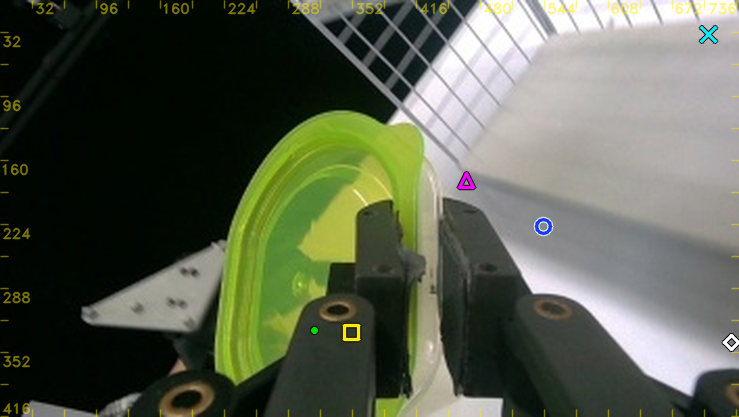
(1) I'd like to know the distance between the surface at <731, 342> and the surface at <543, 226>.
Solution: 132 mm.
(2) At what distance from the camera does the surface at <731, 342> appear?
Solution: 209 mm.
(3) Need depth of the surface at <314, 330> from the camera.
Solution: 71 mm.
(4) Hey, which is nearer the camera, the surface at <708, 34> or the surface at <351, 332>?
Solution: The surface at <351, 332>.
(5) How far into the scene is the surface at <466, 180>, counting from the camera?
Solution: 407 mm.
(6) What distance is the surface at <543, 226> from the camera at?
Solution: 321 mm.
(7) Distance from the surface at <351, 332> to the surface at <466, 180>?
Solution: 351 mm.
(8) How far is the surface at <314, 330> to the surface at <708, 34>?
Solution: 343 mm.
